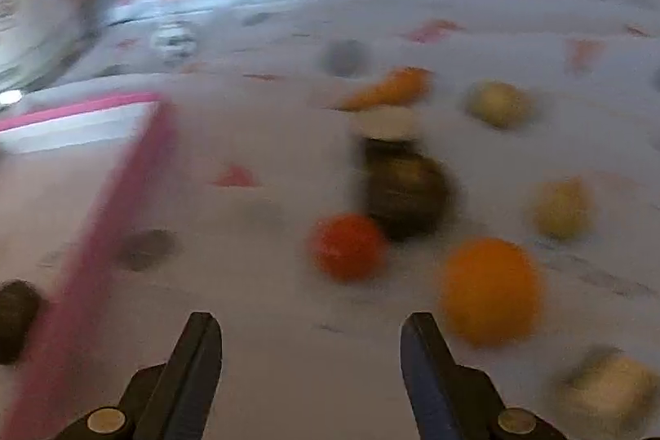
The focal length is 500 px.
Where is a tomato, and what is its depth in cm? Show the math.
Location: (350, 245)
Edge pixels: (311, 255), (385, 240)
Size in pixels = sqrt((385 - 311)^2 + (255 - 240)^2) = 76 px
Actual size ≈ 3.2 cm
Depth = focal length * actual size / size in pixels = 500 * 3.2 / 76 = 21.1 cm
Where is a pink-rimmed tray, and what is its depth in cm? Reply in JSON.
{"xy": [37, 200], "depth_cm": 29.1}
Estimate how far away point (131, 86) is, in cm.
34.7
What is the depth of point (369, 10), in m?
0.389
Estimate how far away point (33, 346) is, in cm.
17.2
